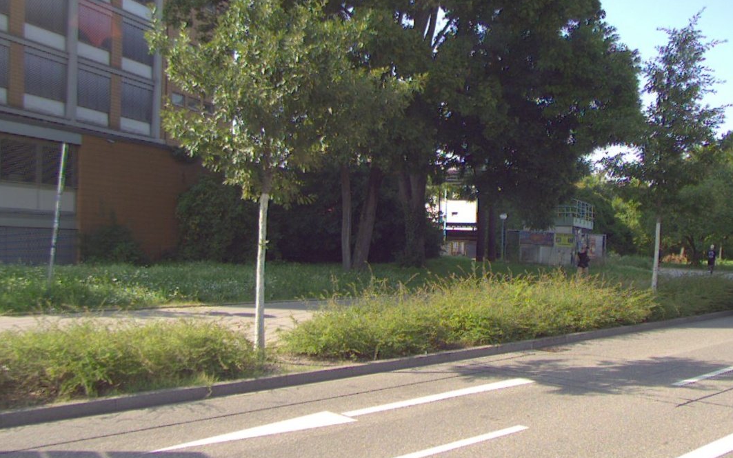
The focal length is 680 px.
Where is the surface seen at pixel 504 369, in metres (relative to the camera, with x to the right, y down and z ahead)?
(1.83, 1.79, 8.96)

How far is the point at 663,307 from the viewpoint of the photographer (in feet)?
48.6

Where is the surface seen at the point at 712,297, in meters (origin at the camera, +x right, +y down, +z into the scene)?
(8.44, 1.61, 16.38)

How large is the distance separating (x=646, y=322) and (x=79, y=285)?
11.6m

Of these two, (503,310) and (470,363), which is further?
(503,310)

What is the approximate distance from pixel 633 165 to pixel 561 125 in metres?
5.39

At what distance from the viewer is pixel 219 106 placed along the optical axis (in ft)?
24.8

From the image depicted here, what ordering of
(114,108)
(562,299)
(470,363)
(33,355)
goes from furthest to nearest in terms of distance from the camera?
(114,108)
(562,299)
(470,363)
(33,355)

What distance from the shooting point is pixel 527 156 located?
21.9 metres

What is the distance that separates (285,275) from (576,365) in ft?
38.5

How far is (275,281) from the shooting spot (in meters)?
17.9

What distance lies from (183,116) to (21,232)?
54.1 ft

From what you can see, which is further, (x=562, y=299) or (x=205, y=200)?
(x=205, y=200)

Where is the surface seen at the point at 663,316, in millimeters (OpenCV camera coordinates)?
(6553, 1876, 14893)

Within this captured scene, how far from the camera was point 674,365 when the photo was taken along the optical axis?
30.7ft

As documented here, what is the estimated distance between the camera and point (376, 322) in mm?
9839

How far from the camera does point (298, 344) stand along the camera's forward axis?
9299 mm

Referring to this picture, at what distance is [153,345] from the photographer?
740cm

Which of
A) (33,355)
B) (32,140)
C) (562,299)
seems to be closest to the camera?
(33,355)

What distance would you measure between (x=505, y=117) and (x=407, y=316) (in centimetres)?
1101

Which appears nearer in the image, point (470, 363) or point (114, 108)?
point (470, 363)

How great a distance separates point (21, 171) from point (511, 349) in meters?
18.4

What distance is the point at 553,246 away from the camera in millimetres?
33798
